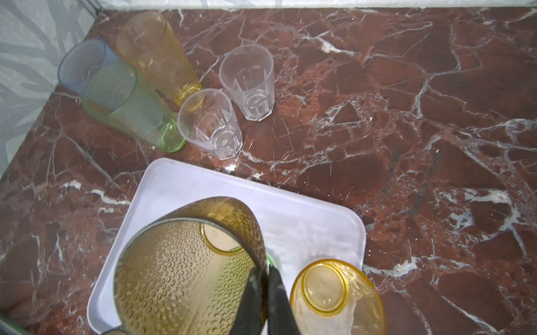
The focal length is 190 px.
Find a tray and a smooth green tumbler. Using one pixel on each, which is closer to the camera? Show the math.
Tray: at (310, 229), depth ≈ 28.2 cm
Smooth green tumbler: at (125, 103), depth ≈ 23.8 cm
Depths: 23.8 < 28.2
Closer: smooth green tumbler
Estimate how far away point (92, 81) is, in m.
0.263
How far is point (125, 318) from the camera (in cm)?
8.7
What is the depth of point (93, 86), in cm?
26.6
